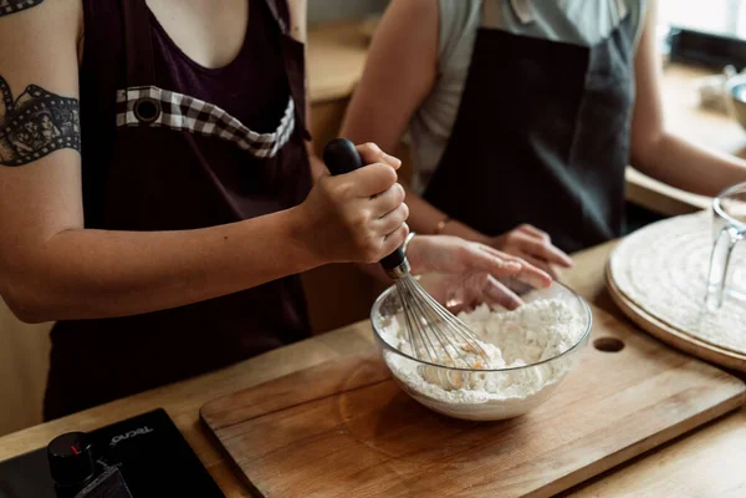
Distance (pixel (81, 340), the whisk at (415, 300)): 39 cm
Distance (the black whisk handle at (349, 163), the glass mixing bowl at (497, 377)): 25 cm
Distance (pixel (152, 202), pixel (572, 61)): 63 cm
